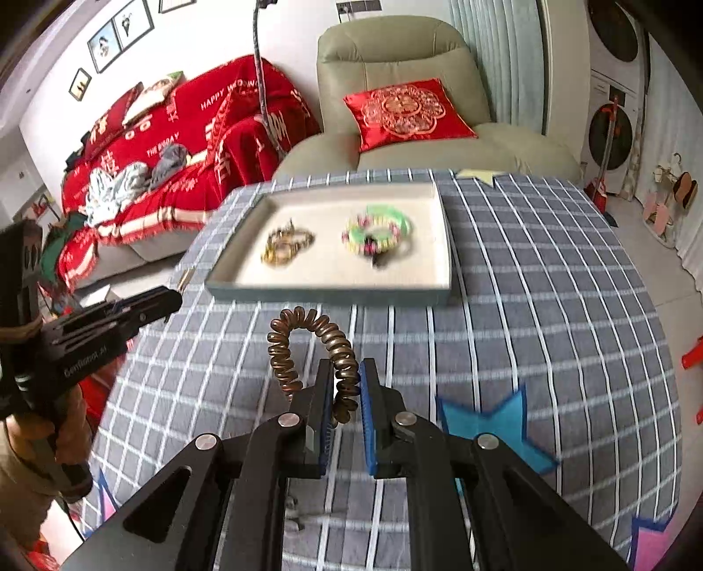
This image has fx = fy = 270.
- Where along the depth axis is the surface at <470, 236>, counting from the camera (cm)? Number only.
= 32.4
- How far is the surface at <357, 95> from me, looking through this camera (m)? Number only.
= 0.879
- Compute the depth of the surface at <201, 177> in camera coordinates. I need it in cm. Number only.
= 96.6
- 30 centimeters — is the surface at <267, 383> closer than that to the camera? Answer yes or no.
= yes
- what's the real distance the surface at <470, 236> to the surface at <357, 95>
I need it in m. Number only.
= 0.948
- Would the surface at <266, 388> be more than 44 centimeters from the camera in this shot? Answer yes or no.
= no
